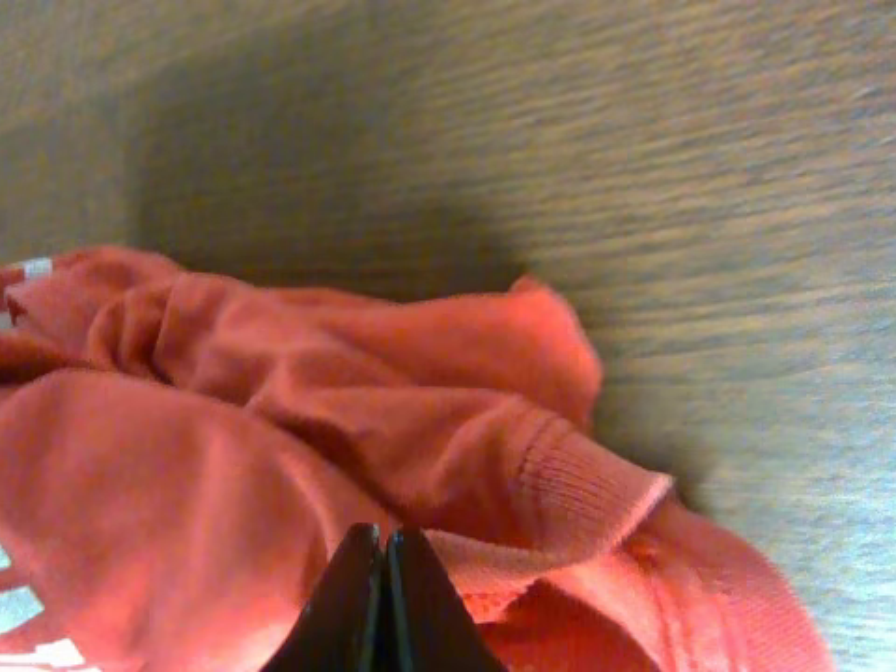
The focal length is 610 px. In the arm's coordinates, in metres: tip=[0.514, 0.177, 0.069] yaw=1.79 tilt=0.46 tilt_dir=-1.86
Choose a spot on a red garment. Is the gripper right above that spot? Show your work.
Red garment: at (83, 516)
Where the gripper would land: (429, 497)
Offset right in the image: about -0.055 m
Offset up in the image: about -0.001 m
Image right, in the arm's axes = (cos(yaw), sin(yaw)) = (cos(1.79), sin(1.79)) = (-0.217, 0.976)
Image up, in the arm's axes = (-sin(yaw), cos(yaw)) = (-0.976, -0.217)
Move = offset right * image right + offset up * image up = -0.055 * (-0.217, 0.976) + (-0.001) * (-0.976, -0.217) = (0.013, -0.053) m
Goal = tip + move = (0.514, 0.177) + (0.013, -0.053) = (0.527, 0.124) m
Length of the move = sqrt(0.013^2 + (-0.053)^2) = 0.055 m
Lined up (within 0.02 m)? 0.055 >= 0.02, so no
